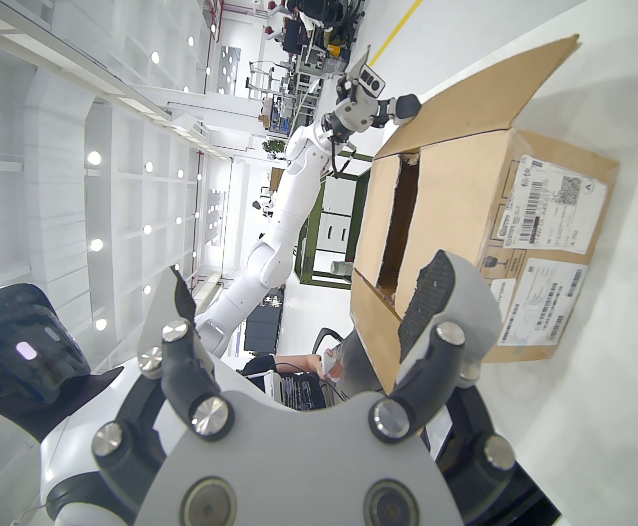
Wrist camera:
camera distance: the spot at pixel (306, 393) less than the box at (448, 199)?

No.

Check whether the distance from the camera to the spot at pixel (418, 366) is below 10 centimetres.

Yes.

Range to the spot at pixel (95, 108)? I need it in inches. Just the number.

147

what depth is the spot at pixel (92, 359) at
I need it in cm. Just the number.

420

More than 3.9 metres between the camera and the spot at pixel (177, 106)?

Yes.

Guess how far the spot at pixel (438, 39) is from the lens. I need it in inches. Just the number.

59

